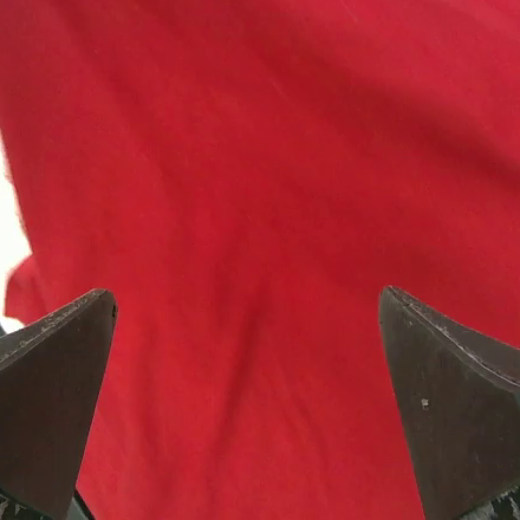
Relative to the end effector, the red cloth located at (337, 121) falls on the right.
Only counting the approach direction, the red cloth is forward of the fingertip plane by 18 cm.
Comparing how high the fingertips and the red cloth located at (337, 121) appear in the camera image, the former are lower.
